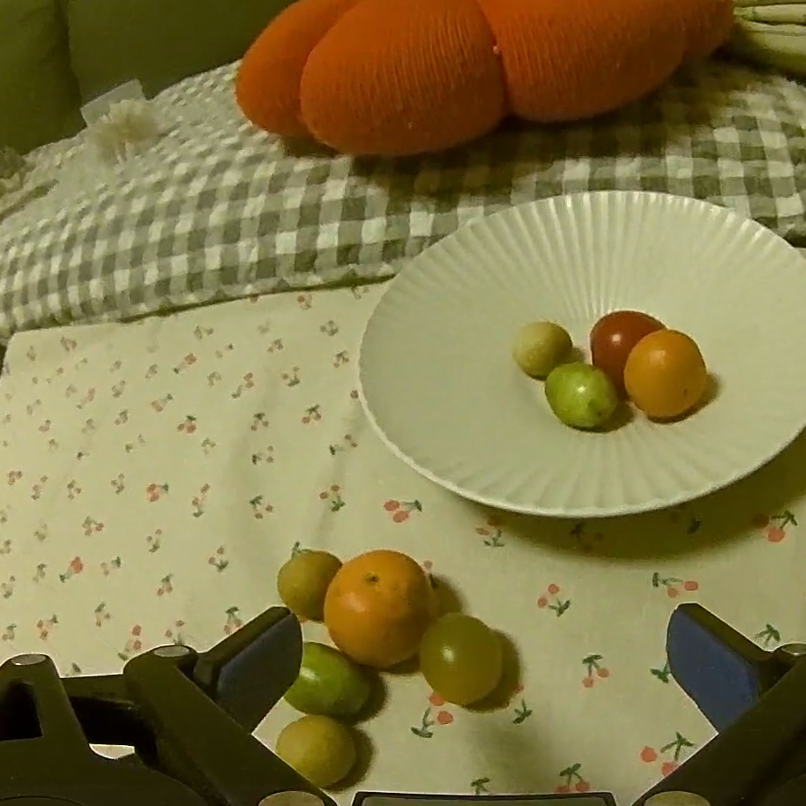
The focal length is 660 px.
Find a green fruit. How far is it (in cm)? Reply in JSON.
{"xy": [580, 394], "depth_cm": 27.3}
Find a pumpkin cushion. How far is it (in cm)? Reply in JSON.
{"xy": [570, 28], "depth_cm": 31.1}
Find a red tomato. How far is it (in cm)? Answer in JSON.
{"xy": [619, 331], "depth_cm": 28.4}
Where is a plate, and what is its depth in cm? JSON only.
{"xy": [448, 399], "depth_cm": 29.5}
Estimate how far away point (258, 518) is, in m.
0.30
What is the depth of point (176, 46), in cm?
79.2
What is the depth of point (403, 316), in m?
0.32
